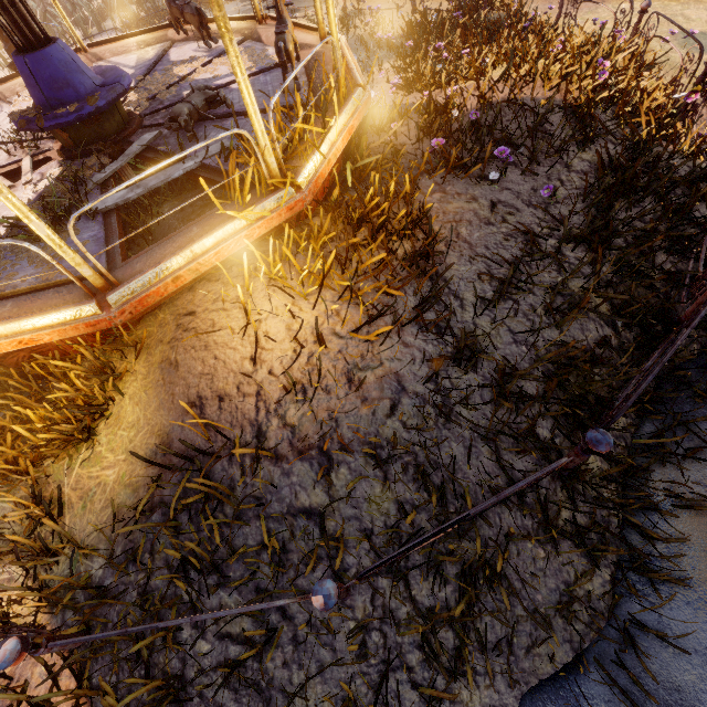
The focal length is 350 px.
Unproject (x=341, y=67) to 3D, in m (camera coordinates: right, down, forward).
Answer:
(-0.14, -3.45, 4.27)

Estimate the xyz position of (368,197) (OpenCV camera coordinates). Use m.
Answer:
(0.18, -1.89, 4.28)

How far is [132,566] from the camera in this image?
2.86m

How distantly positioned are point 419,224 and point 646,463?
10.9 feet

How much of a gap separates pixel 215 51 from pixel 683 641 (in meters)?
9.76

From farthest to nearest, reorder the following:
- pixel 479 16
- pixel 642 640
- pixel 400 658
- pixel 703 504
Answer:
pixel 479 16 → pixel 703 504 → pixel 642 640 → pixel 400 658

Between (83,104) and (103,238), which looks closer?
(103,238)

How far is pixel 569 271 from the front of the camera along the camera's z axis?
366cm

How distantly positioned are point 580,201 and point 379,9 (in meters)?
9.33

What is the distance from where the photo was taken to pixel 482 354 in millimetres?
3211

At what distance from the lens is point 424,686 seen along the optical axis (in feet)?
8.55

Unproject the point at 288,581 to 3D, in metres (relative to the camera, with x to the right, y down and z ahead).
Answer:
(-0.47, 1.65, 2.56)

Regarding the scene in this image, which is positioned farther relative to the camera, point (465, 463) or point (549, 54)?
point (549, 54)

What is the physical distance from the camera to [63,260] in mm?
3645

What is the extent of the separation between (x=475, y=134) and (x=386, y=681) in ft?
21.3

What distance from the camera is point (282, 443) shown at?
2.80m

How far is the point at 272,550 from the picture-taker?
2.68 meters

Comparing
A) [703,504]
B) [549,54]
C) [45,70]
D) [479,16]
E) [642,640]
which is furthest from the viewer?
[479,16]

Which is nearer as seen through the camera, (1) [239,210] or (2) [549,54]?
(1) [239,210]

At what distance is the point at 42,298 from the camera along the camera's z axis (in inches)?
127

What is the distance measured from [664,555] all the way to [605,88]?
6.20 metres

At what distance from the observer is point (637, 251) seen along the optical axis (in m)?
3.68

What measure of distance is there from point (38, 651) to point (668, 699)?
4.45 meters
